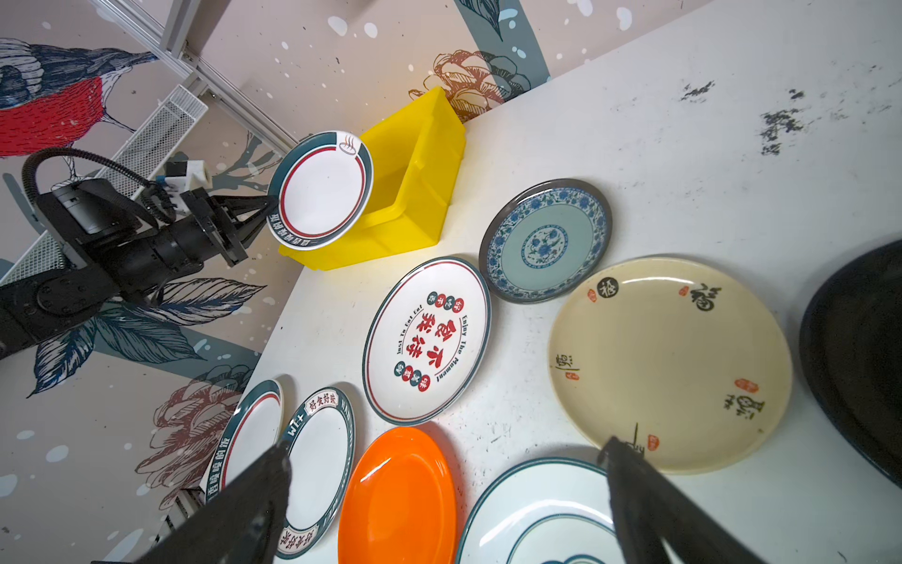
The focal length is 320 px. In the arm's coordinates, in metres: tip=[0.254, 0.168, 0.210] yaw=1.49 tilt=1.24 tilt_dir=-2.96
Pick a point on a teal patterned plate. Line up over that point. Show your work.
Teal patterned plate: pixel (546, 238)
Spot straight below the gripper: (619, 509)
Offset right in the picture ≈ 0.002 m
Offset up in the picture ≈ 0.240 m
Picture right, in the arm's axes = (cos(yaw), sin(yaw)) = (cos(1.49), sin(1.49)) = (0.081, 0.997)
Picture up, in the arm's axes = (-sin(yaw), cos(yaw)) = (-0.997, 0.081)
Move = offset right · picture right + offset up · picture up = 0.002 · (0.081, 0.997) + 0.240 · (-0.997, 0.081) = (-0.239, 0.021) m
New position = tip + move = (0.254, 0.168) + (-0.239, 0.021) = (0.015, 0.189) m
Distance to move = √((-0.239)² + 0.021²) = 0.240 m
Lined up before the move (within 0.02 m)? 0.240 ≥ 0.02, so no
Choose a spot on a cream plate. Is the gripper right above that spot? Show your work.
Cream plate: pixel (672, 365)
Spot straight below the gripper: (619, 509)
Offset right in the picture ≈ 0.064 m
Offset up in the picture ≈ 0.080 m
Picture right, in the arm's axes = (cos(yaw), sin(yaw)) = (cos(1.49), sin(1.49)) = (0.081, 0.997)
Picture up, in the arm's axes = (-sin(yaw), cos(yaw)) = (-0.997, 0.081)
Move = offset right · picture right + offset up · picture up = 0.064 · (0.081, 0.997) + 0.080 · (-0.997, 0.081) = (-0.075, 0.070) m
New position = tip + move = (0.254, 0.168) + (-0.075, 0.070) = (0.179, 0.238) m
Distance to move = √((-0.075)² + 0.070²) = 0.103 m
Lined up (within 0.02 m)? 0.103 ≥ 0.02, so no
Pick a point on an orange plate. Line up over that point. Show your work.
Orange plate: pixel (399, 512)
Spot straight below the gripper: (619, 509)
Offset right in the picture ≈ -0.205 m
Offset up in the picture ≈ 0.009 m
Picture right, in the arm's axes = (cos(yaw), sin(yaw)) = (cos(1.49), sin(1.49)) = (0.081, 0.997)
Picture up, in the arm's axes = (-sin(yaw), cos(yaw)) = (-0.997, 0.081)
Move = offset right · picture right + offset up · picture up = -0.205 · (0.081, 0.997) + 0.009 · (-0.997, 0.081) = (-0.026, -0.204) m
New position = tip + move = (0.254, 0.168) + (-0.026, -0.204) = (0.228, -0.036) m
Distance to move = √((-0.026)² + (-0.204)²) = 0.206 m
Lined up before the move (within 0.02 m)? 0.206 ≥ 0.02, so no
